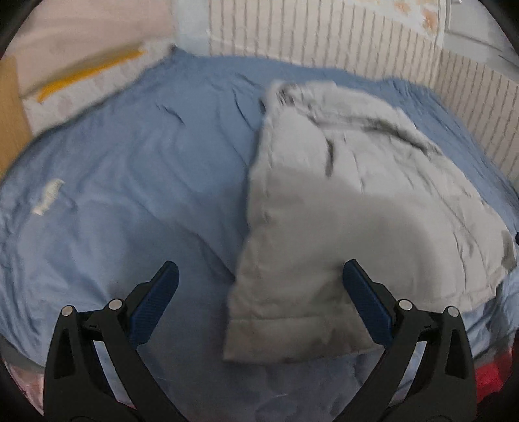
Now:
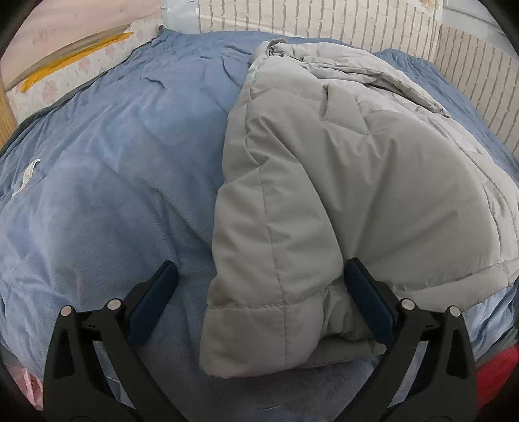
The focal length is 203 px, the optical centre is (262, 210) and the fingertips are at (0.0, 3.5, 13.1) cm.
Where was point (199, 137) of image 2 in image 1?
[222, 185]
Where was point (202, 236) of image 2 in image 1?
[225, 263]
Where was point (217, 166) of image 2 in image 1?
[241, 215]
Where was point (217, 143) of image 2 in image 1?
[238, 193]
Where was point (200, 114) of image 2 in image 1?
[221, 159]
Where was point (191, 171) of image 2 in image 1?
[218, 218]
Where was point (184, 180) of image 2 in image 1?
[212, 225]
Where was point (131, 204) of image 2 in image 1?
[166, 240]
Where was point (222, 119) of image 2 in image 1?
[241, 169]
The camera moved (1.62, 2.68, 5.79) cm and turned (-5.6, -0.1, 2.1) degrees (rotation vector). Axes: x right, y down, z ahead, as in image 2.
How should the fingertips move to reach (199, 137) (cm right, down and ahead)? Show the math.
Same point in image 1: (222, 185)
Lens distortion: too large to triangulate
Estimated depth ≈ 22.5 cm
Right of the camera ≈ -7.6 cm
Down from the camera ≈ -8.9 cm
Offset = (right, down, depth) - fingertips = (-7.6, -8.9, 22.5) - (0.0, 3.5, 13.1) = (-7.6, -12.4, 9.4) cm
Between the fingers? no
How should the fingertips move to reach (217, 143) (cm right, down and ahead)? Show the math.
Same point in image 1: (238, 193)
Lens distortion: too large to triangulate
Estimated depth ≈ 21.8 cm
Right of the camera ≈ -5.2 cm
Down from the camera ≈ -7.7 cm
Offset = (right, down, depth) - fingertips = (-5.2, -7.7, 21.8) - (0.0, 3.5, 13.1) = (-5.2, -11.2, 8.7) cm
Between the fingers? no
